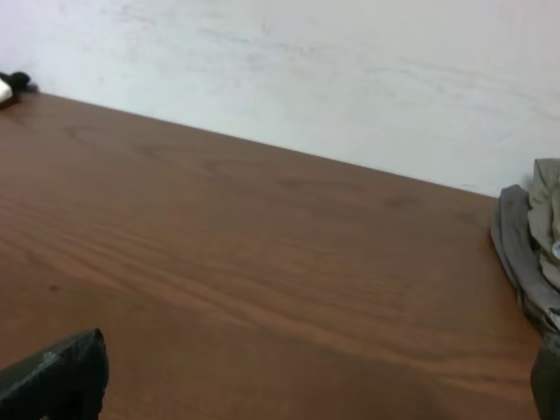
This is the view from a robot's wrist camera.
(1) Are the camera and the surface at (291, 284) less than 90cm apart?
Solution: yes
(2) Estimate the camera's range to the surface at (290, 364).
Solution: 30.8cm
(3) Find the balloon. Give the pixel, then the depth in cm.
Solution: I can't tell, because I don't see any balloon.
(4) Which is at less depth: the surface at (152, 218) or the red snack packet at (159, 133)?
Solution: I can't find the red snack packet in this picture.
(5) Where in the image do you see a pale wall, and how far from the camera (in cm)?
Solution: (363, 51), 54.1cm
